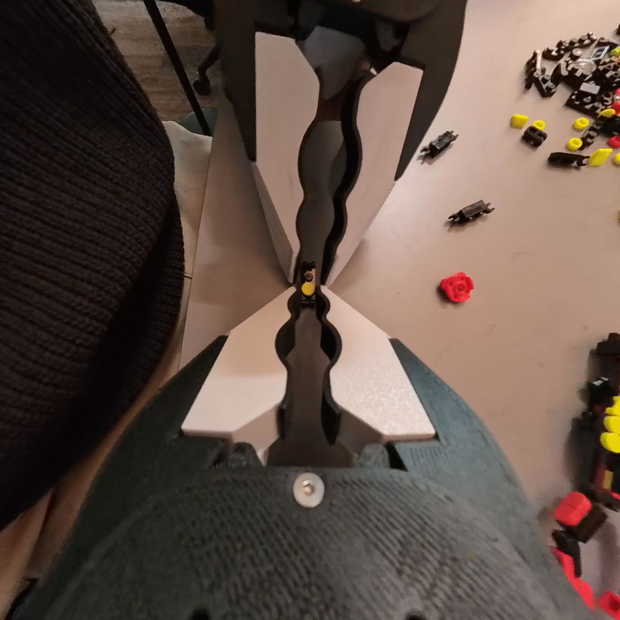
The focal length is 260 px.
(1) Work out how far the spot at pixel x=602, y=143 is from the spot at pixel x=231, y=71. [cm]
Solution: ~25.0 cm
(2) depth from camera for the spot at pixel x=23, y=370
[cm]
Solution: ~10.8 cm
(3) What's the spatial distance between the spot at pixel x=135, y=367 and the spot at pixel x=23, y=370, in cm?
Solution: ~5.2 cm
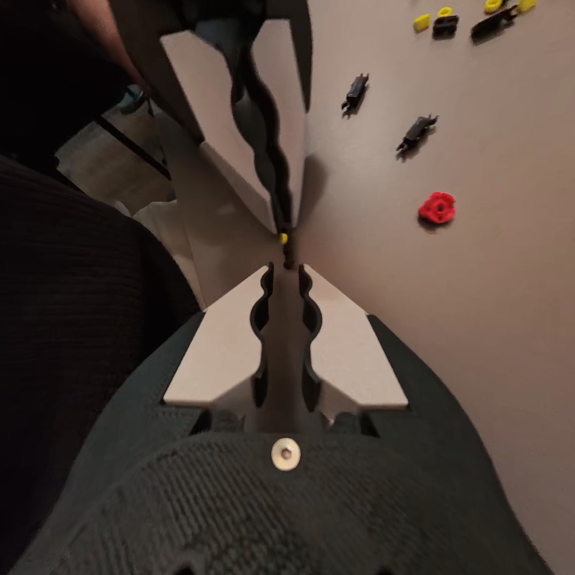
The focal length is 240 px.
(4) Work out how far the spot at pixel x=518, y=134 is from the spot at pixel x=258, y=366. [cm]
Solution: ~18.5 cm
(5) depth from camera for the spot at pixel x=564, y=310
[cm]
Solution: ~11.2 cm
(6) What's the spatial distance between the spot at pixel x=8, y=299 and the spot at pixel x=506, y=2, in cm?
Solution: ~33.7 cm
